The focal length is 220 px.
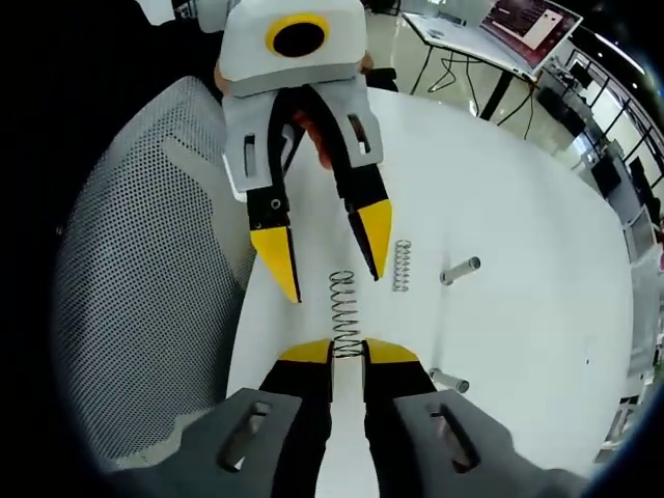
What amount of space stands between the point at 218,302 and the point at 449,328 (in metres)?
0.244

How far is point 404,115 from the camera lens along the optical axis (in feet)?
1.051

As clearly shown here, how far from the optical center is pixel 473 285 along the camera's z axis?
0.213m

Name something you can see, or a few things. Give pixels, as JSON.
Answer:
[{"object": "thin wire spring", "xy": [344, 305]}]

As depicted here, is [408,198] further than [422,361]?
Yes

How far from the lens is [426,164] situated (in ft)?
0.908

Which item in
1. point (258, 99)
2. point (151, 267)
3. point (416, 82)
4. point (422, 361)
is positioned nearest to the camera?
point (258, 99)

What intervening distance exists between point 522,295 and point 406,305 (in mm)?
171

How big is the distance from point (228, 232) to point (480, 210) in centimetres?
31.4

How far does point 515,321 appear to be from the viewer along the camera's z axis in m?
0.195

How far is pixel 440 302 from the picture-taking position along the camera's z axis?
20.7 centimetres

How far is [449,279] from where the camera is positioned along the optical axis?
202mm

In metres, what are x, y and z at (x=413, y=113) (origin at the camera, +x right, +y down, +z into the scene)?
(0.130, -0.236, 0.325)

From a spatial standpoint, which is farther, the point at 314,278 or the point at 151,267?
the point at 314,278

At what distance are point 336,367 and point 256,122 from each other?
0.203 meters

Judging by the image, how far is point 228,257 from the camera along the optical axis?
0.215m

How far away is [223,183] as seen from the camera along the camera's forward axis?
0.651 feet

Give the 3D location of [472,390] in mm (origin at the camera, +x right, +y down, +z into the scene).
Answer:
(143, 157, 167)
